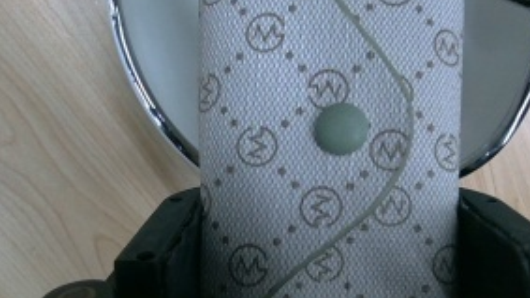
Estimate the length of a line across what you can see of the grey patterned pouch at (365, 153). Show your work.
Real size ≈ 5.2 cm
Edge pixels: (201, 153), (456, 153)
Apparent size = 456 − 201 = 255 px
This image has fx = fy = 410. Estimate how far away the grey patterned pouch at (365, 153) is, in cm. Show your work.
Distance = focal length × real size / apparent size = 410 × 5.2 / 255 = 8.4 cm
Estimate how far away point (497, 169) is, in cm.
26.5
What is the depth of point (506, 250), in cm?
7.3
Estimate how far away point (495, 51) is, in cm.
12.2
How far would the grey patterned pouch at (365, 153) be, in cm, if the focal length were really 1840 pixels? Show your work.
Distance = focal length × real size / apparent size = 1840 × 5.2 / 255 = 37.5 cm
